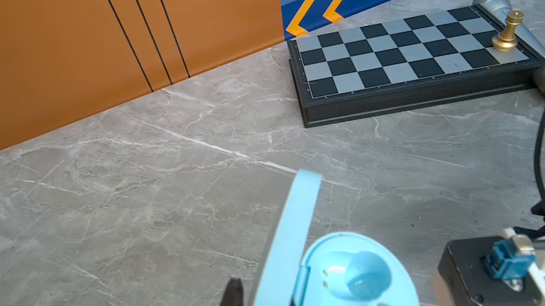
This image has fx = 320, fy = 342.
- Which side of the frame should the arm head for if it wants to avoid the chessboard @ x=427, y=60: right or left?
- left
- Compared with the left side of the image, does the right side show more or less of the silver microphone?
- more
